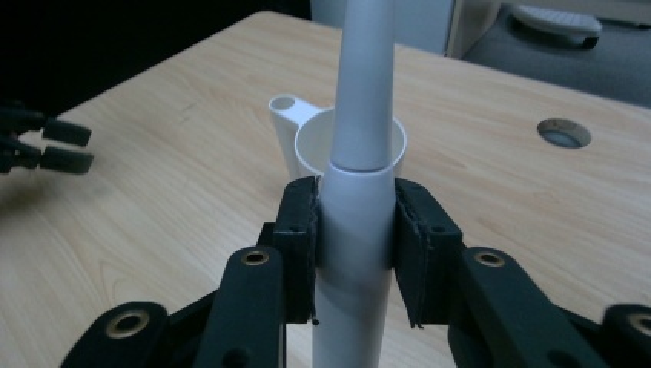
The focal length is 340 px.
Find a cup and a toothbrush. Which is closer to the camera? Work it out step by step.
Cup: at (307, 144), depth: about 24.4 cm
Toothbrush: at (353, 190), depth: about 8.3 cm
Depths: 8.3 < 24.4
Answer: toothbrush
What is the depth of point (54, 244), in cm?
31.4
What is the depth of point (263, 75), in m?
0.480
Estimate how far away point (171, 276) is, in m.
0.279
